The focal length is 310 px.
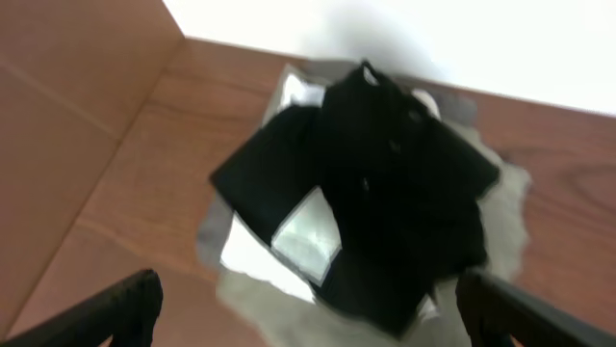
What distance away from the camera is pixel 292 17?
1.396ft

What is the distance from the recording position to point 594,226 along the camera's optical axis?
35.6cm

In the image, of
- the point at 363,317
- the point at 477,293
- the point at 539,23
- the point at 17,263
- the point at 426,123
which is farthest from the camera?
the point at 17,263

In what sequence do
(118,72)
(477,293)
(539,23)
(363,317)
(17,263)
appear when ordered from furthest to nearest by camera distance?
(118,72) > (17,263) > (539,23) > (363,317) > (477,293)

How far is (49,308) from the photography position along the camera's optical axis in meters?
0.376

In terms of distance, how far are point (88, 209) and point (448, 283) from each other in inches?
17.86

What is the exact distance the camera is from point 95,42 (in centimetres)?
38.8

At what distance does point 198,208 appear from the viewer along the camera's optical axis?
1.335ft

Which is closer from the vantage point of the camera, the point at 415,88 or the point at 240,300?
the point at 240,300

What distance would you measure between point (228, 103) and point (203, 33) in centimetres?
14.5

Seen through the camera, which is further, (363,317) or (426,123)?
(426,123)

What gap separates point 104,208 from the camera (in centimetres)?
42.2

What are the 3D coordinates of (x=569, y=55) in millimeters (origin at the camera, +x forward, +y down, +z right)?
(345, -132, 289)

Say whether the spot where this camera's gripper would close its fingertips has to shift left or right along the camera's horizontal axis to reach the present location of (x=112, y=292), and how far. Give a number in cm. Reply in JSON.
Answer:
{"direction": "left", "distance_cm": 4.7}

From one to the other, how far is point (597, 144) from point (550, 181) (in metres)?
0.083

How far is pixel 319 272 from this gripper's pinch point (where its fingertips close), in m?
0.162

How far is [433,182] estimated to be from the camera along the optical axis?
0.870 feet

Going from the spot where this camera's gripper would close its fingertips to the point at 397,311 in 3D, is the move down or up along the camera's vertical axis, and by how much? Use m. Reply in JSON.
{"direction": "down", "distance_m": 0.074}

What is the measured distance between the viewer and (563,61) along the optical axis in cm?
35.4

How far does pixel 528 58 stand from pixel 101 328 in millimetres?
458

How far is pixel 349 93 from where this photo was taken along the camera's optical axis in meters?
0.283

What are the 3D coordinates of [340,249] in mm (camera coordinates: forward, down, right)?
(251, 61, 24)

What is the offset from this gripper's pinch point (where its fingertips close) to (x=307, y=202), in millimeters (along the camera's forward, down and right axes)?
(159, -10, -1)

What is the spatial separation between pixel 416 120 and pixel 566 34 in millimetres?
203

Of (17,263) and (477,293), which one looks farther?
(17,263)

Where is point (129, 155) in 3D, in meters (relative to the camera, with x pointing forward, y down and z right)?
(0.451, -0.026, -0.263)
